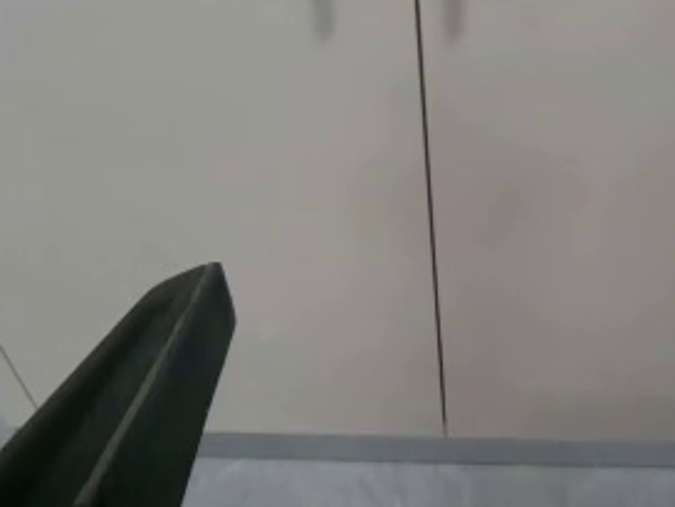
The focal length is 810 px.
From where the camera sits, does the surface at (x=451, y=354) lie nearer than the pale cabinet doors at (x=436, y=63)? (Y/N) N
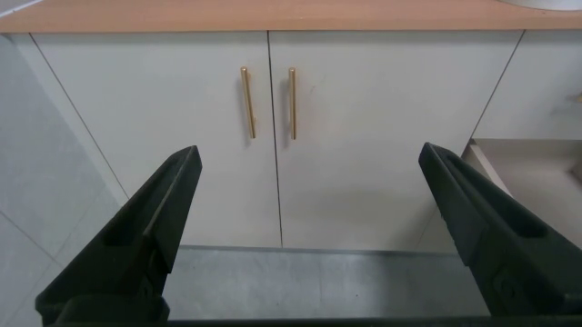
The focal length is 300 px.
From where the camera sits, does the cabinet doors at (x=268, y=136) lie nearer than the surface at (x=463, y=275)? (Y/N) Y
